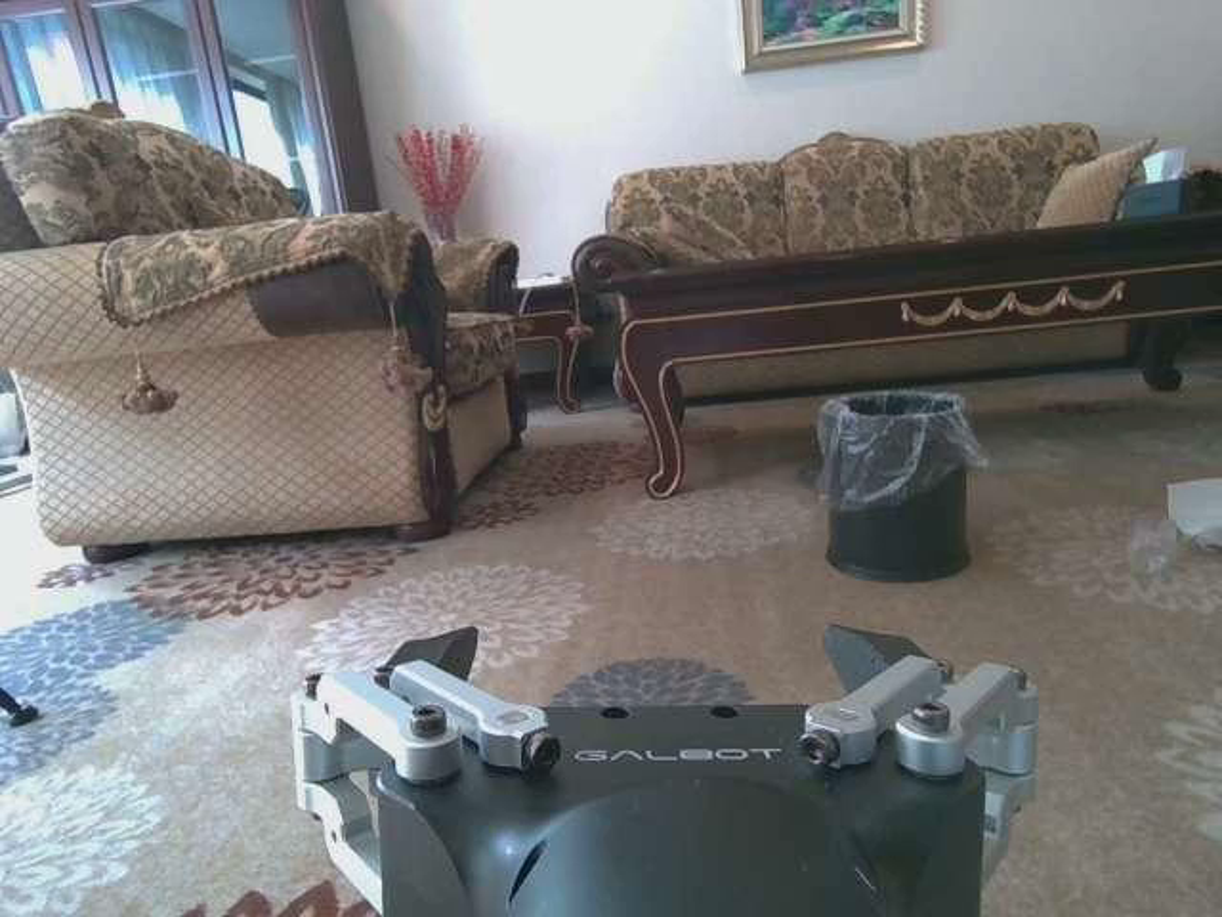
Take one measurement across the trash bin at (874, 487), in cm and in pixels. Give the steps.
Physical span ≈ 21.2 cm
Opposite edges: (820, 487), (965, 487)
Span in the image = 965 - 820 = 145 px
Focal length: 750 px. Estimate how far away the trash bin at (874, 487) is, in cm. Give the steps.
Depth = focal length × physical span / span in the image = 750 × 21.2 / 145 = 109.7 cm
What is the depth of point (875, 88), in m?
3.36
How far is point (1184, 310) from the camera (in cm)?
155.9
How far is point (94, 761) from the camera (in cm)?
89.7
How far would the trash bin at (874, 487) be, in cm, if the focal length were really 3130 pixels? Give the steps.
Depth = focal length × physical span / span in the image = 3130 × 21.2 / 145 = 457.6 cm
